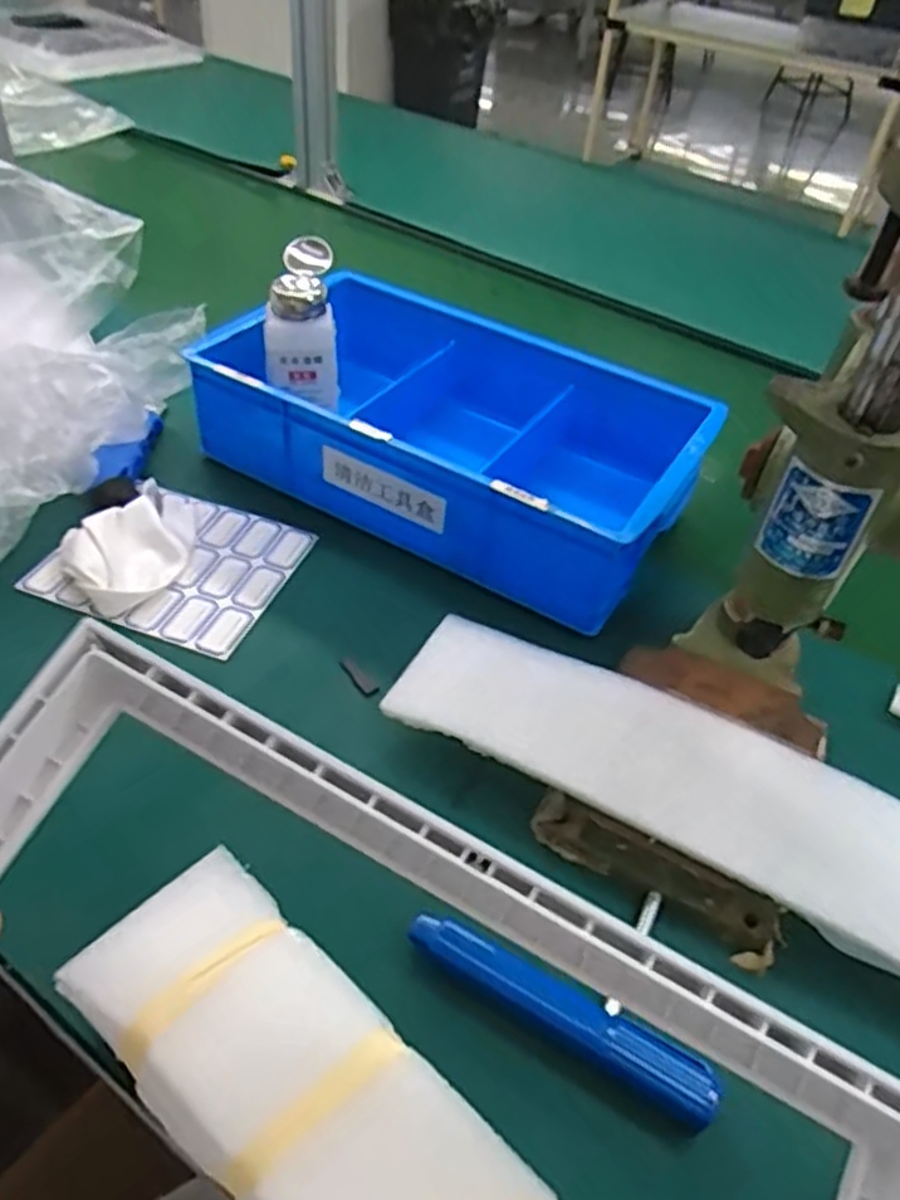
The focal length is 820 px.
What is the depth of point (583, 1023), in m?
0.35
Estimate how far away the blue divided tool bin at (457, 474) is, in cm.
61.2
